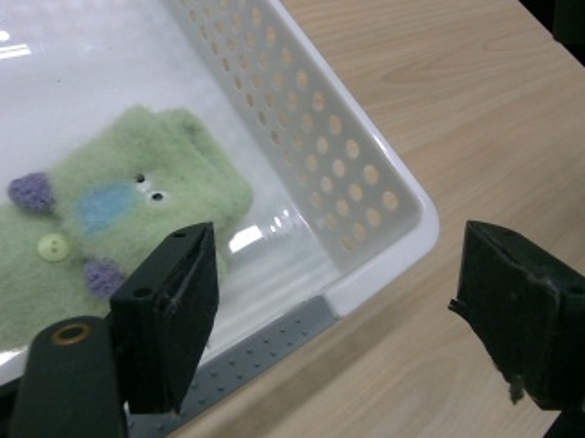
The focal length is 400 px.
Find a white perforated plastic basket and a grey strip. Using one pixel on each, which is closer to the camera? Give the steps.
White perforated plastic basket: pixel (35, 70), depth ≈ 23.1 cm
Grey strip: pixel (223, 375), depth ≈ 11.3 cm
Comparison: 11.3 < 23.1
Answer: grey strip
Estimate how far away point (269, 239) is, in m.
0.228
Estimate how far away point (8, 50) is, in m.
0.231
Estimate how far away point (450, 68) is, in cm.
35.9
